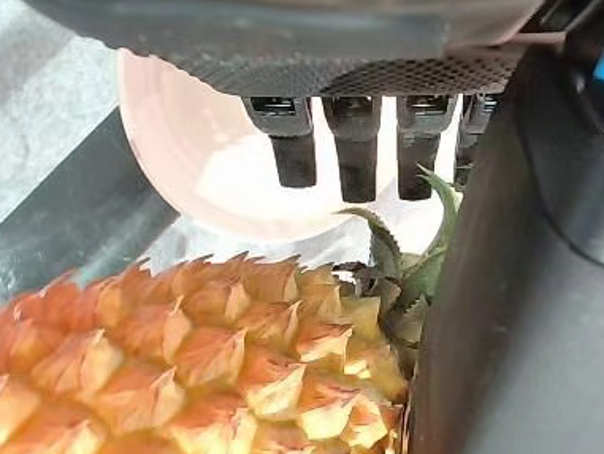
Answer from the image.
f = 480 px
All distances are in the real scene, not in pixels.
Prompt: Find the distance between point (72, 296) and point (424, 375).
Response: 11 centimeters

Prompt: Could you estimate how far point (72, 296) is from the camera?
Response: 15 centimeters

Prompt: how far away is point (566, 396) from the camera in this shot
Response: 6 centimeters

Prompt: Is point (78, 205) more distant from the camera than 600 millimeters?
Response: No

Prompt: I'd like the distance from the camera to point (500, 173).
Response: 6 centimeters

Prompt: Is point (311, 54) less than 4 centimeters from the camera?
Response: No

